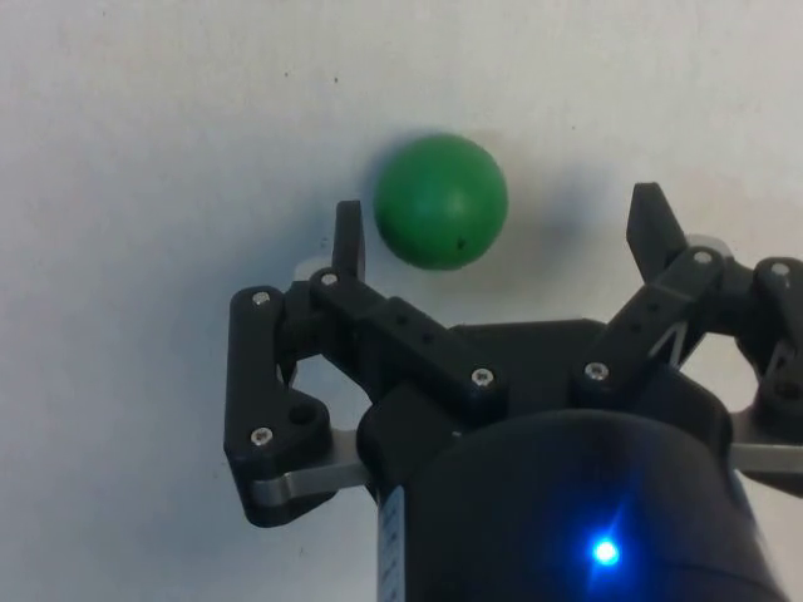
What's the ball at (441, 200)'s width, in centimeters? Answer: ~4.3 centimeters
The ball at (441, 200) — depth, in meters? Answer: ~0.235 meters
